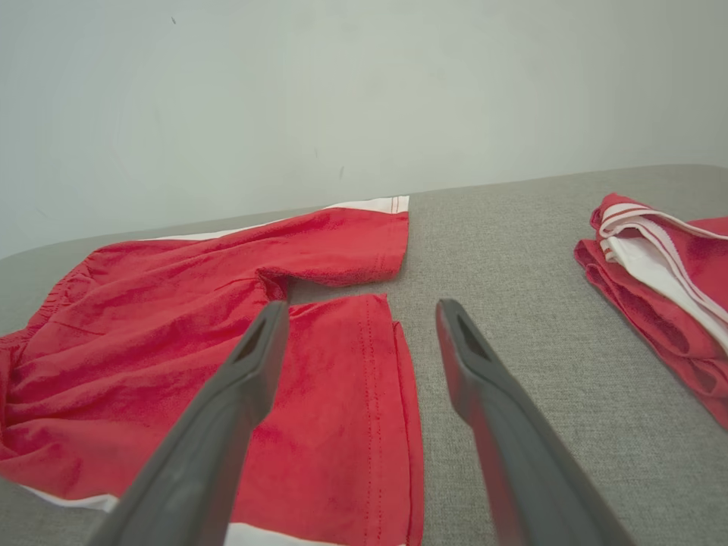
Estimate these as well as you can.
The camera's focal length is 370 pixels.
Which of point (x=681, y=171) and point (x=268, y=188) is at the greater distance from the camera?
point (x=268, y=188)
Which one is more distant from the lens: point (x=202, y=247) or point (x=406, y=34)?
point (x=406, y=34)
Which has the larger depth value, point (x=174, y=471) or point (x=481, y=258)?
point (x=481, y=258)
